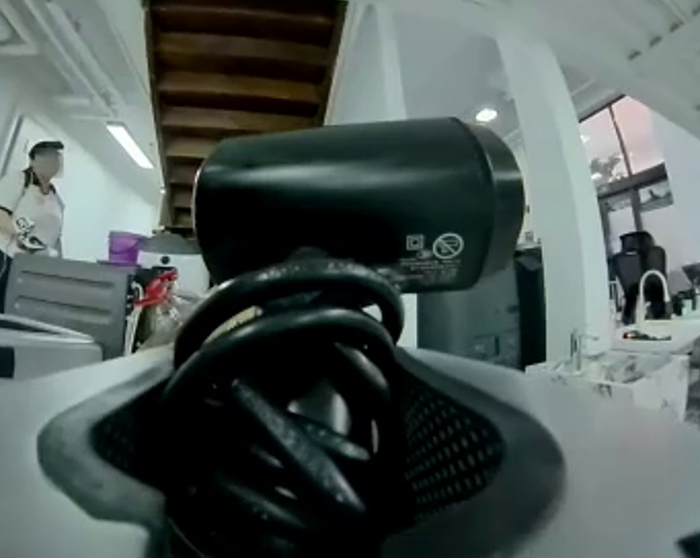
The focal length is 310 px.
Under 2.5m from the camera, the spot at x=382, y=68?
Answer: Yes
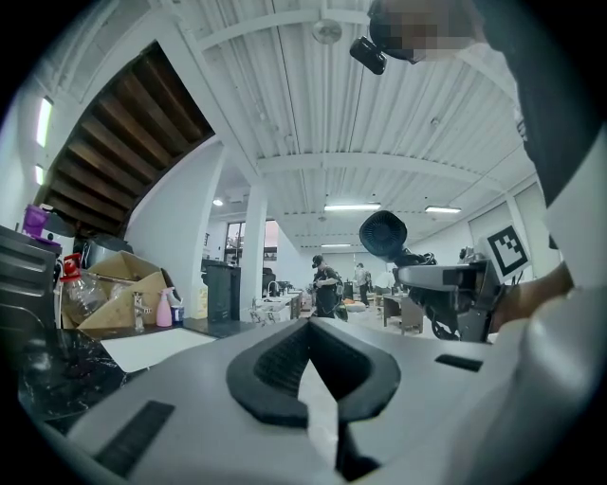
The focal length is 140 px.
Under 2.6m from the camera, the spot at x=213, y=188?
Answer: Yes
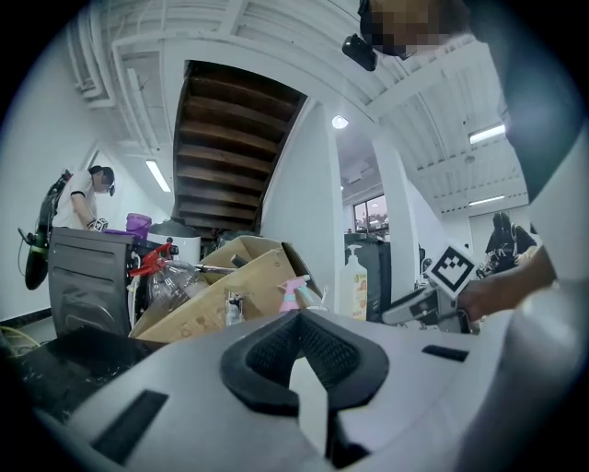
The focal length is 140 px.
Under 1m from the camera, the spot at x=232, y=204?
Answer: No
